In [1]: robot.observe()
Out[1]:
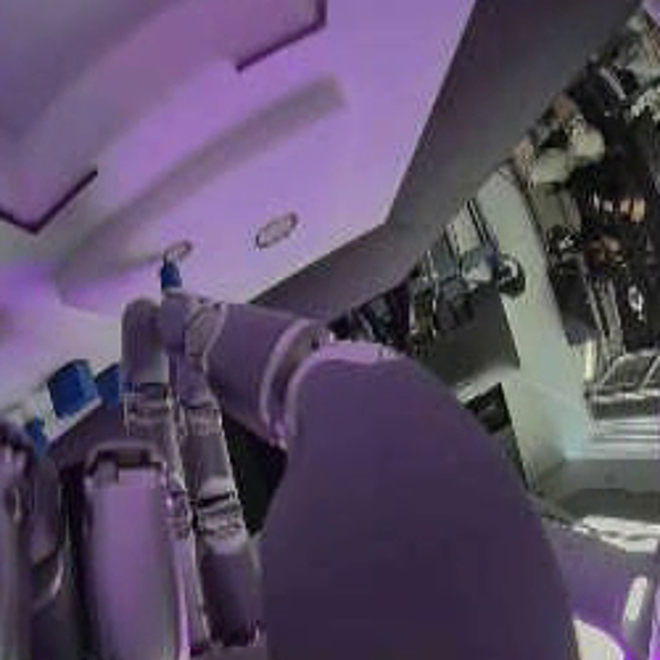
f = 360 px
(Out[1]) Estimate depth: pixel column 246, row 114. 0.09 meters
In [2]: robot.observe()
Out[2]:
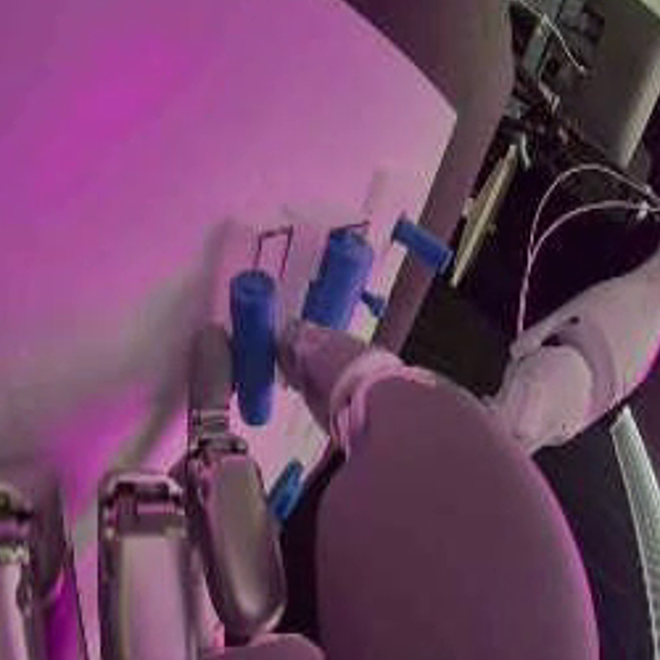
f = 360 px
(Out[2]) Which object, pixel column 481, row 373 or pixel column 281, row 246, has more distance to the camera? pixel column 481, row 373
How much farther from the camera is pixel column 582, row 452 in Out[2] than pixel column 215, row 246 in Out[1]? 2.09 meters
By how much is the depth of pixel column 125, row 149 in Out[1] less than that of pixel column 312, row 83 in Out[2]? 0.04 meters
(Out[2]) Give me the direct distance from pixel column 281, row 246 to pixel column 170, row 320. 0.04 meters
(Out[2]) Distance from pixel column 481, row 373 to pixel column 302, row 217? 2.27 meters
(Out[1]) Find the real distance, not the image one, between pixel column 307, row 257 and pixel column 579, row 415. 3.75 meters
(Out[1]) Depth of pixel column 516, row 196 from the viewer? 2.94 meters
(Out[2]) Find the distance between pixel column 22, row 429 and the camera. 0.07 meters
